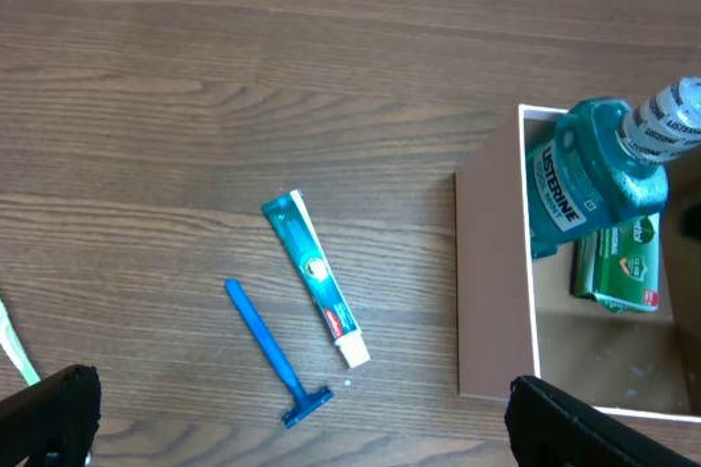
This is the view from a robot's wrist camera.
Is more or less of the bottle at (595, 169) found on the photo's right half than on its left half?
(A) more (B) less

A

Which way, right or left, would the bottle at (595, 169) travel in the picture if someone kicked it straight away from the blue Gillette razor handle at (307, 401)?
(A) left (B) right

B

